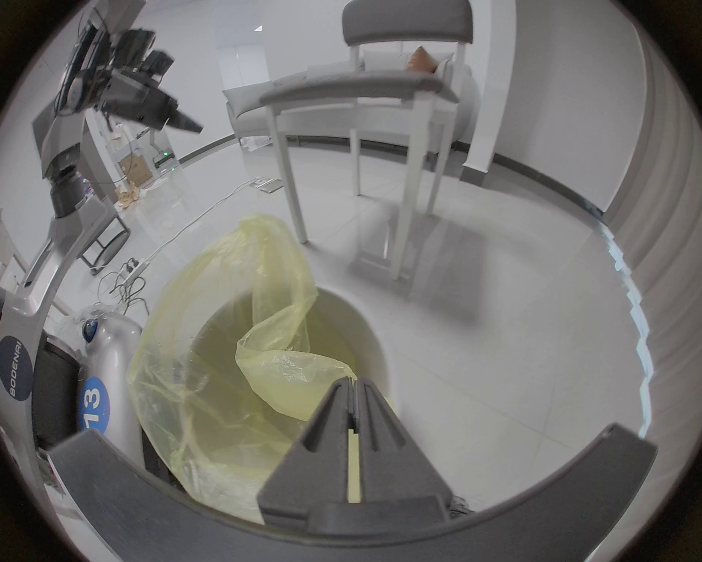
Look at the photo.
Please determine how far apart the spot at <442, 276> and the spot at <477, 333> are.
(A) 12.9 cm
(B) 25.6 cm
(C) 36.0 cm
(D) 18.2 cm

(D) 18.2 cm

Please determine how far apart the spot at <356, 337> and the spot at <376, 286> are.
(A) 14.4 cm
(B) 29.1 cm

(B) 29.1 cm

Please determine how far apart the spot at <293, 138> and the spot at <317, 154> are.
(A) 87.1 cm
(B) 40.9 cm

(A) 87.1 cm

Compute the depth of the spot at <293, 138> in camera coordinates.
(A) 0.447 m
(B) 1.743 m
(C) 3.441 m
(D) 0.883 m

(B) 1.743 m

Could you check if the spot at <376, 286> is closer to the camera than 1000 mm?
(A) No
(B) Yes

(B) Yes

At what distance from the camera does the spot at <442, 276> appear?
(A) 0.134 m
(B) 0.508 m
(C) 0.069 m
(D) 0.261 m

(B) 0.508 m

